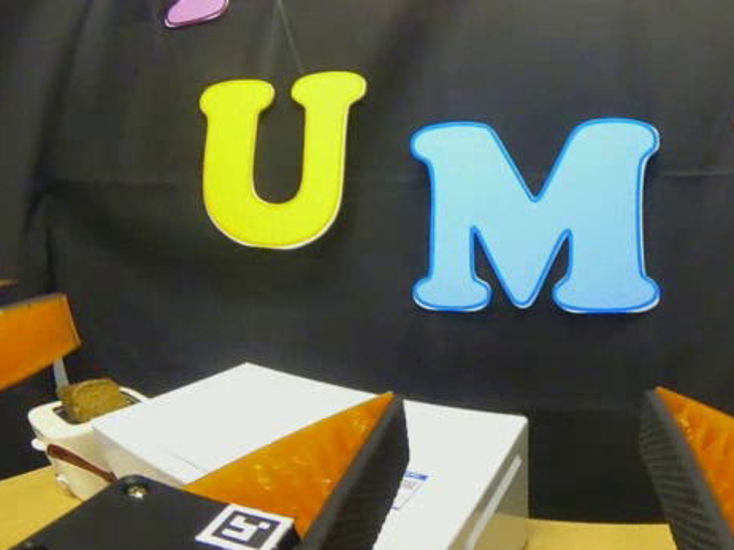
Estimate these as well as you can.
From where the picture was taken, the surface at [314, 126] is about 29.3 in away.
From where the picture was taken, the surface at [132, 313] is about 38.3 in away.
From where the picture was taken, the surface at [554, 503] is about 26.7 in away.
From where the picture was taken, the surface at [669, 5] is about 19.9 in away.
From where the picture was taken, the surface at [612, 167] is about 22.6 in away.
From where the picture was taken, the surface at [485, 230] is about 25.9 in away.
